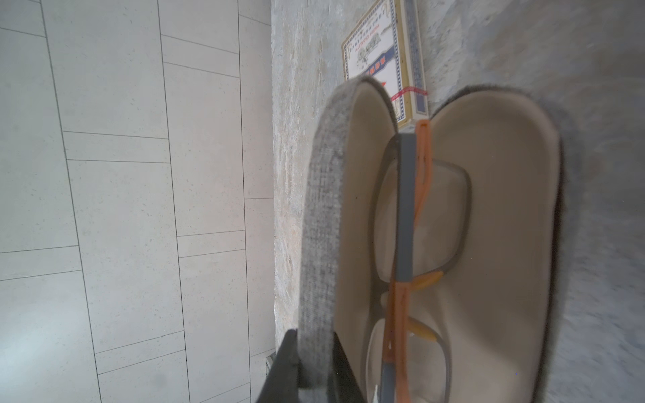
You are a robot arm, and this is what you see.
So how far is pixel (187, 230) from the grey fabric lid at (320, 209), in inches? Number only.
16.5
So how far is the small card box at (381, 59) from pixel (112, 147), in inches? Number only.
15.5
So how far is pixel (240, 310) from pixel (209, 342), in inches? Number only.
3.2
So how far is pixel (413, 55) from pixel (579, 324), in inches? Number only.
5.9
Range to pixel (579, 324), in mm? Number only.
93
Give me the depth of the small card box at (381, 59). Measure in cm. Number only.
15.2
